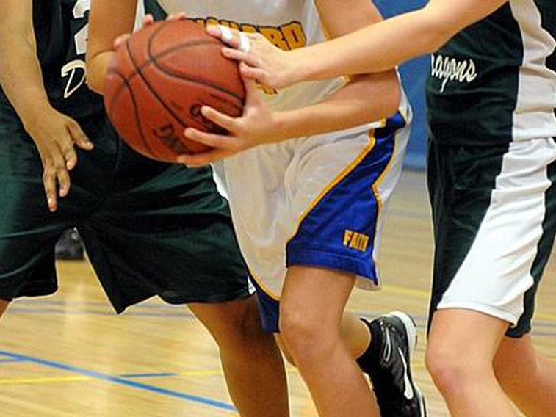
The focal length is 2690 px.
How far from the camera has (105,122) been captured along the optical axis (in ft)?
22.6

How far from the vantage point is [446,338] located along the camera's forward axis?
558 centimetres

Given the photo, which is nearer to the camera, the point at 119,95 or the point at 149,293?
the point at 119,95

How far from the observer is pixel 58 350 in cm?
944

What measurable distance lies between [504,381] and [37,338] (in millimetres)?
3676

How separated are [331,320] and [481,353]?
1.37 feet

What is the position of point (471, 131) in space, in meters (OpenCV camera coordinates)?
(0.43, -0.17, 6.00)

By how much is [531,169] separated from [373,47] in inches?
31.8

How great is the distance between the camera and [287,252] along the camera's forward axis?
19.8ft

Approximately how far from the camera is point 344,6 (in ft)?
17.9

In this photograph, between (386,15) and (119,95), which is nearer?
(119,95)

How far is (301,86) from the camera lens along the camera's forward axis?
239 inches

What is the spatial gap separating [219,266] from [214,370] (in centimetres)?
227

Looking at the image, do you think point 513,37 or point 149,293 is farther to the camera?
point 149,293

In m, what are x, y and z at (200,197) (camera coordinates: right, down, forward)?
(-0.20, -0.03, 7.05)

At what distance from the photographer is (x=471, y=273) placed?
5.69 m

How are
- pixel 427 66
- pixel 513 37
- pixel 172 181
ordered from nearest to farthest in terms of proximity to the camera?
pixel 513 37 → pixel 172 181 → pixel 427 66

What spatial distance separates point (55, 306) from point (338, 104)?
593cm

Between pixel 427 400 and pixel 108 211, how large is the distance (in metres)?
2.06

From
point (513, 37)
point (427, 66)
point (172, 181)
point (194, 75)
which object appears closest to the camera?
point (194, 75)

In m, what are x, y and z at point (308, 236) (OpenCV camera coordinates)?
(0.07, 0.06, 5.94)

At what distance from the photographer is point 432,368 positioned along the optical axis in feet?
18.3

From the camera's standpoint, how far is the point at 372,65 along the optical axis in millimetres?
5204
